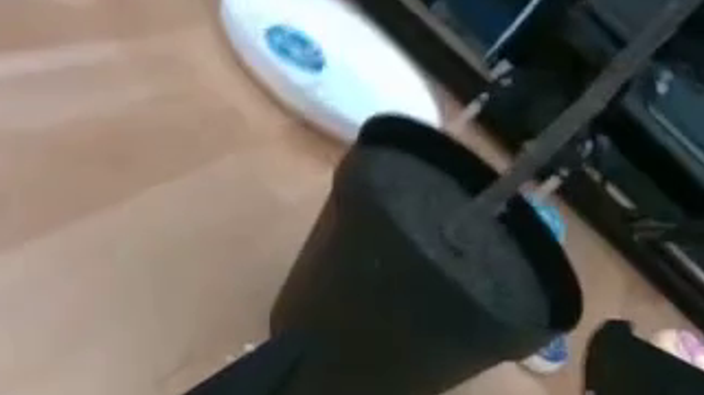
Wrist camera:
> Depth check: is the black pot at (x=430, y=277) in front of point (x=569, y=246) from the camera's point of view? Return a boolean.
true
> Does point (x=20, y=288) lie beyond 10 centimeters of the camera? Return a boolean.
true
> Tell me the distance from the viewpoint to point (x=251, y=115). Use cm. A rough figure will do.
45 centimeters
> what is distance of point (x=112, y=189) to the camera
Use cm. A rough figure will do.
33 centimeters
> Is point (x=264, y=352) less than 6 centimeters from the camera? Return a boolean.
false
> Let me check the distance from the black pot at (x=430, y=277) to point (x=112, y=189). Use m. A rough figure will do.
0.16 meters
